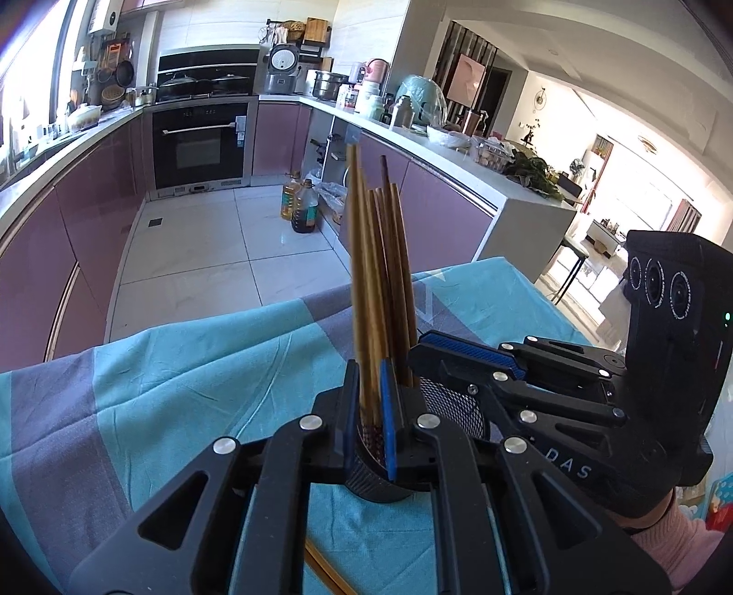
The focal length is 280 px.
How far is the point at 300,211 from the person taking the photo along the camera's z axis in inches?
67.08

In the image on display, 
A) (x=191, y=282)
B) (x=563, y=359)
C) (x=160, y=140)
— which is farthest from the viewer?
(x=160, y=140)

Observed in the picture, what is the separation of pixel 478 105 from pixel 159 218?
14.067ft

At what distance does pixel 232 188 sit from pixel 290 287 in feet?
4.38

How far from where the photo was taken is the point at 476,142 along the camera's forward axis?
89.6 cm

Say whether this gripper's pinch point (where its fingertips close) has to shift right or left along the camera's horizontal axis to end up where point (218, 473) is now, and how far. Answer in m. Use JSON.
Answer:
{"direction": "left", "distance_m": 0.036}

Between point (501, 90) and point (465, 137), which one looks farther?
point (501, 90)

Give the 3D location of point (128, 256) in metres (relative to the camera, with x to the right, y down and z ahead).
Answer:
(-1.459, -0.239, 1.238)

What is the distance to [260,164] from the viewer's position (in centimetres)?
206.5

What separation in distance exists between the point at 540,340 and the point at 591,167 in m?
5.33

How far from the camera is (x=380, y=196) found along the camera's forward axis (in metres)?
0.15

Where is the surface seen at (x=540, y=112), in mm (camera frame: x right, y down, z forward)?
(2910, -3129, 3376)

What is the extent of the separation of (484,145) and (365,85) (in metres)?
1.03

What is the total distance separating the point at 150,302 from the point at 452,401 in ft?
4.78

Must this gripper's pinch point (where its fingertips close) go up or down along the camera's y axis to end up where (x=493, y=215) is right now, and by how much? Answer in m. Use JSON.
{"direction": "up", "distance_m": 0.254}

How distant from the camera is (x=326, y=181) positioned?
1678 millimetres

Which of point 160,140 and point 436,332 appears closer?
point 436,332

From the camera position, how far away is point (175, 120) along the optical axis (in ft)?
4.67

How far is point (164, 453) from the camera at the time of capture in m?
0.16

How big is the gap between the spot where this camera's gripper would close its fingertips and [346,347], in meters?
0.17

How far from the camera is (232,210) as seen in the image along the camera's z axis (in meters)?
1.83

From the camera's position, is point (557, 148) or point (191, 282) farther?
point (557, 148)

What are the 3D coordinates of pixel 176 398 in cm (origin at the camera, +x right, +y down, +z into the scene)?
(-17.3, 9.2, 19.8)

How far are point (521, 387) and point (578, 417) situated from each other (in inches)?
1.25

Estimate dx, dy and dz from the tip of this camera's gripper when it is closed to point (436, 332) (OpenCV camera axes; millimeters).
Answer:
(38, -15, 25)

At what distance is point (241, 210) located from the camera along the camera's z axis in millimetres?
1851

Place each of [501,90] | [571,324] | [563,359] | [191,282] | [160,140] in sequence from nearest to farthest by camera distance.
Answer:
[563,359]
[571,324]
[191,282]
[160,140]
[501,90]
